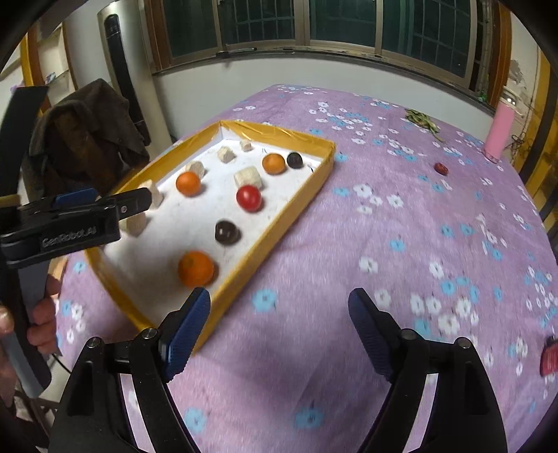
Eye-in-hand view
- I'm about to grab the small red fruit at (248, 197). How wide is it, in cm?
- Approximately 3 centimeters.
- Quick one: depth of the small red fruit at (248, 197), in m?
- Around 0.23 meters.
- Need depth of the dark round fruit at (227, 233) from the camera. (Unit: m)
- The depth is 0.21 meters.
